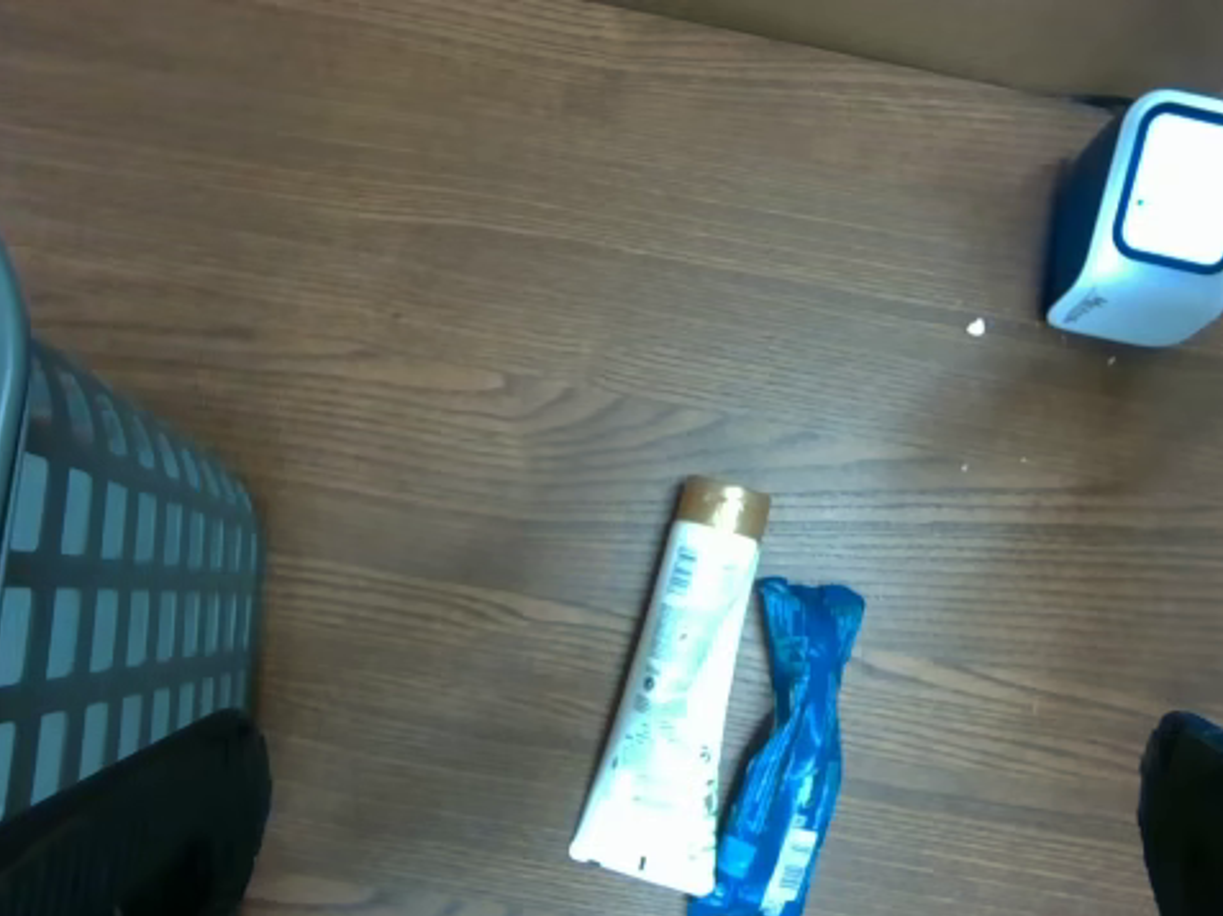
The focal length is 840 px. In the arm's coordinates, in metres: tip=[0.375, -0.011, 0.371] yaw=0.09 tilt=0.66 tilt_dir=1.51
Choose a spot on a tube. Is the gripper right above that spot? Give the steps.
Tube: pixel (644, 835)
Where the gripper would land: (610, 653)
Offset right in the picture ≈ 0.020 m
Offset up in the picture ≈ -0.092 m
Picture right, in the arm's axes = (cos(yaw), sin(yaw)) = (cos(0.09), sin(0.09)) = (0.996, 0.090)
Picture up, in the arm's axes = (-sin(yaw), cos(yaw)) = (-0.090, 0.996)
Move = offset right × picture right + offset up × picture up = 0.020 × (0.996, 0.090) + (-0.092) × (-0.090, 0.996) = (0.028, -0.090) m
New position = tip + move = (0.375, -0.011) + (0.028, -0.090) = (0.403, -0.101) m
Length of the move = √(0.028² + (-0.090)²) = 0.094 m
Lined up (within 0.02 m)? 0.094 ≥ 0.02, so no
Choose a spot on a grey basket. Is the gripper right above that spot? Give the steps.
Grey basket: pixel (62, 529)
Where the gripper would land: (610, 653)
Offset right in the picture ≈ -0.165 m
Offset up in the picture ≈ 0.041 m
Picture right, in the arm's axes = (cos(yaw), sin(yaw)) = (cos(0.09), sin(0.09)) = (0.996, 0.090)
Picture up, in the arm's axes = (-sin(yaw), cos(yaw)) = (-0.090, 0.996)
Move = offset right × picture right + offset up × picture up = -0.165 × (0.996, 0.090) + 0.041 × (-0.090, 0.996) = (-0.168, 0.026) m
New position = tip + move = (0.375, -0.011) + (-0.168, 0.026) = (0.207, 0.015) m
Length of the move = √((-0.168)² + 0.026²) = 0.170 m
Lined up (within 0.02 m)? 0.170 ≥ 0.02, so no
